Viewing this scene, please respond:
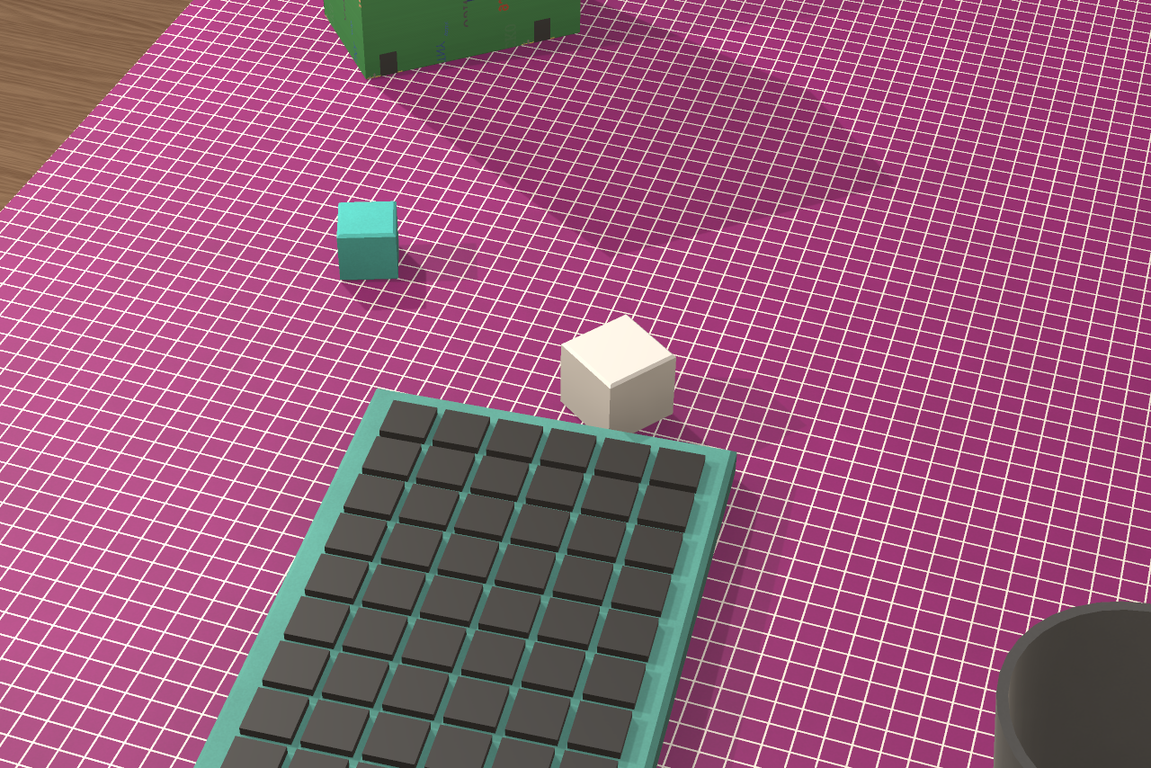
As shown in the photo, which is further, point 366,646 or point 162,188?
point 162,188

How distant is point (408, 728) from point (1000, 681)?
7.03 inches

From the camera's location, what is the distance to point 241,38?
90.1 cm

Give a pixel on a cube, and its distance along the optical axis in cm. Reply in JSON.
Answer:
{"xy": [618, 377], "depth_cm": 68.7}

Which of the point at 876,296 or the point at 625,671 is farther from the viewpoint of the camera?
the point at 876,296

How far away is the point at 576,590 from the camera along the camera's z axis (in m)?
0.629

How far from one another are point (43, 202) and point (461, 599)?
0.957 ft

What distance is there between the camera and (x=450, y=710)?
0.592 m

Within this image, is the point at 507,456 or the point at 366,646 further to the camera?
the point at 507,456

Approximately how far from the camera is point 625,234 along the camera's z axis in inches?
31.31

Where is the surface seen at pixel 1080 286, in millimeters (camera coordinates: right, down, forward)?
(197, -38, 774)

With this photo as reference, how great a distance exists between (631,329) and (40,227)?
9.97 inches

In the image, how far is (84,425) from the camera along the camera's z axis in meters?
0.707

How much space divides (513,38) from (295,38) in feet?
0.327

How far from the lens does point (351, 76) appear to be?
2.881 feet

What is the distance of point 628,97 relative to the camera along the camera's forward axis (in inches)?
34.20

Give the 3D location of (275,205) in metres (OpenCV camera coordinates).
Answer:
(-0.122, -0.072, 0.807)

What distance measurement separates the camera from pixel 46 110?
2.231m
